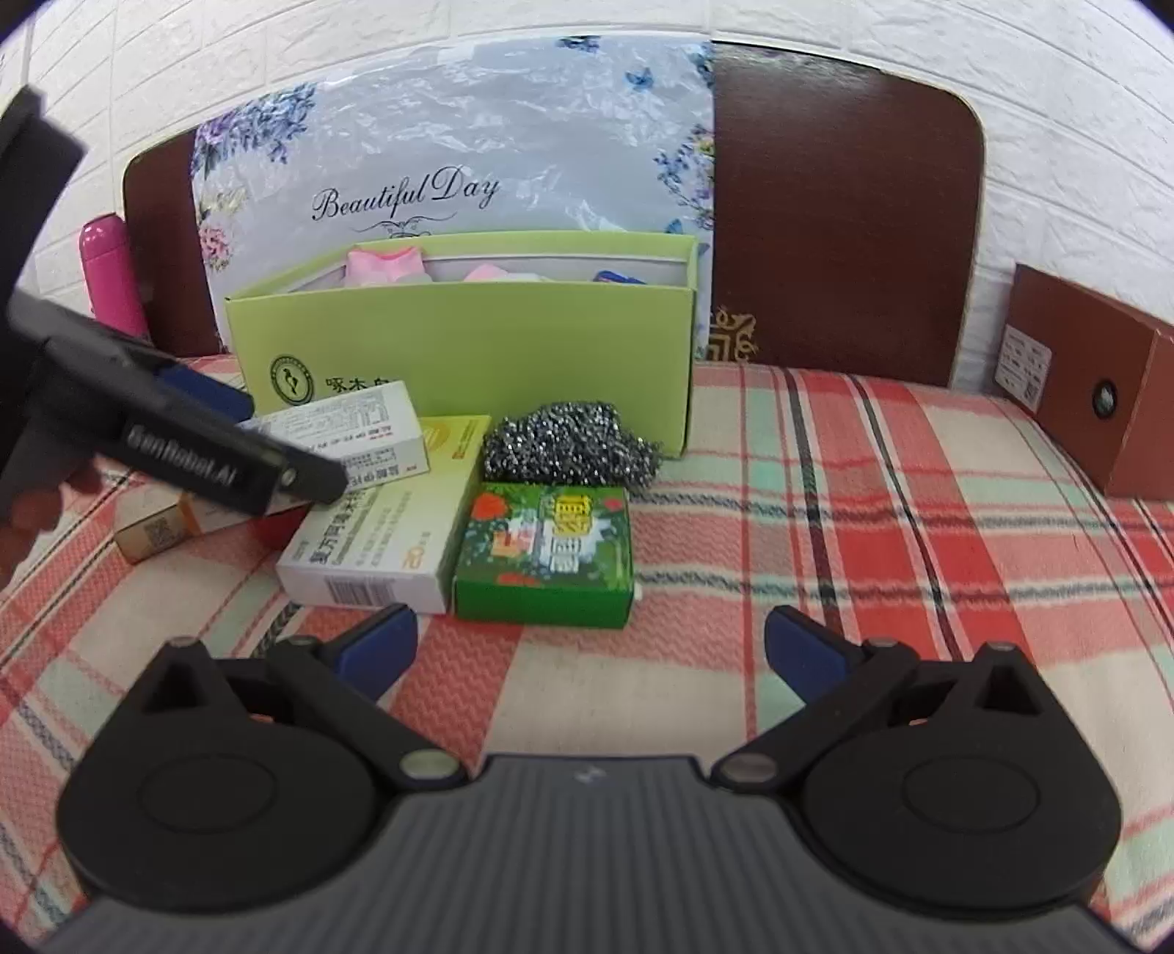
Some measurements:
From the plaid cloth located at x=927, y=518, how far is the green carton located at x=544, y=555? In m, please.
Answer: 0.186 m
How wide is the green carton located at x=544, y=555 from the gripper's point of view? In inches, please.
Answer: 2.4 in
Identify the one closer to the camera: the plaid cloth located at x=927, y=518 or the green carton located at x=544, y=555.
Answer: The green carton
